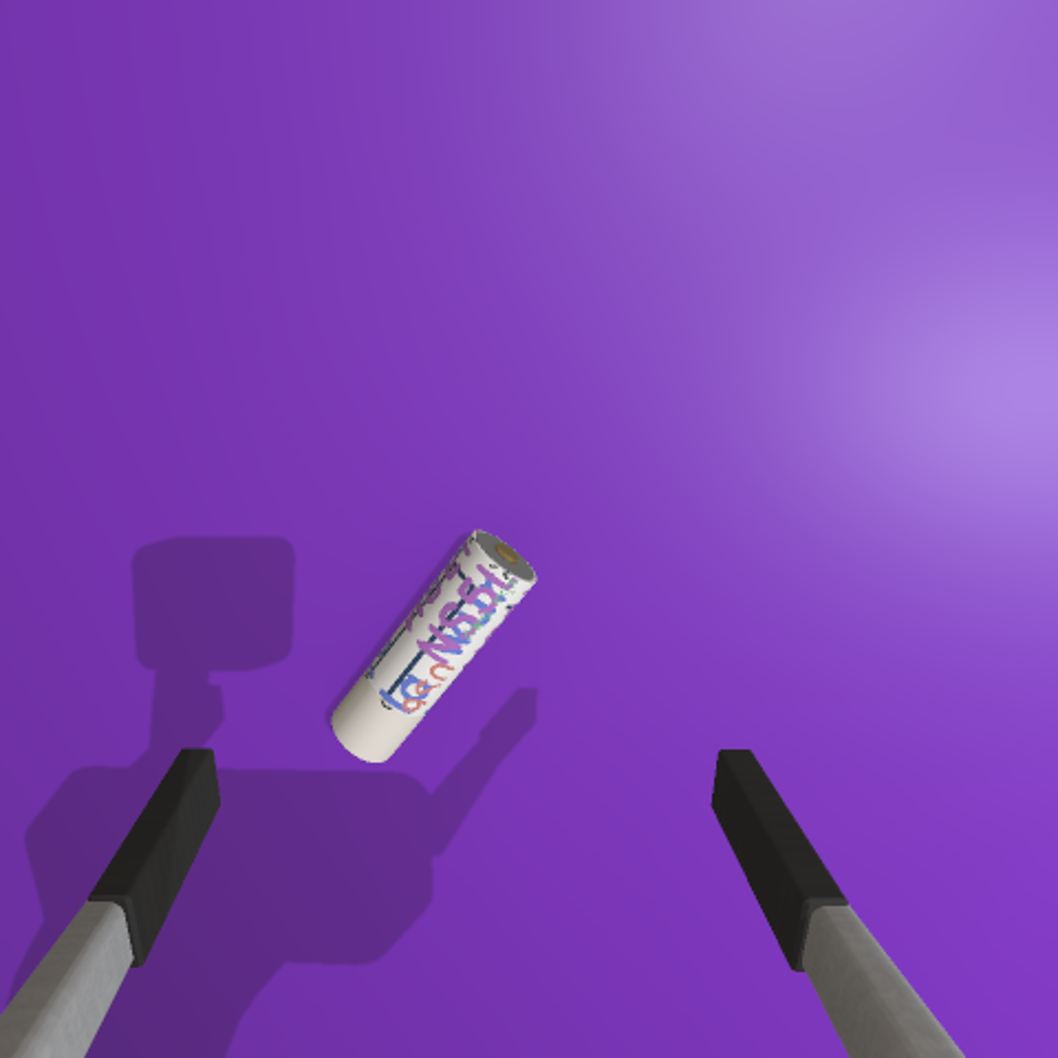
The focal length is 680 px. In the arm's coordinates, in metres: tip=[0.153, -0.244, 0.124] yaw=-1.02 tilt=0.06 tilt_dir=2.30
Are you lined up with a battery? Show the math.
Battery: pixel (433, 646)
Going straight down, the gripper lands at: (477, 620)
Gap right in the image ≈ -0.012 m
Gap up in the image ≈ -0.008 m
Image right, in the arm's axes = (cos(yaw), sin(yaw)) = (cos(-1.02), sin(-1.02)) = (0.523, -0.852)
Image up, in the arm's axes = (-sin(yaw), cos(yaw)) = (0.852, 0.523)
Move = gap right * image right + gap up * image up = -0.012 * (0.523, -0.852) + (-0.008) * (0.852, 0.523) = (-0.013, 0.006) m
Goal = tip + move = (0.153, -0.244) + (-0.013, 0.006) = (0.140, -0.238) m
Distance to move = sqrt((-0.013)^2 + 0.006^2) = 0.014 m
Lined up (within 0.02 m)? 0.014 < 0.02, so yes
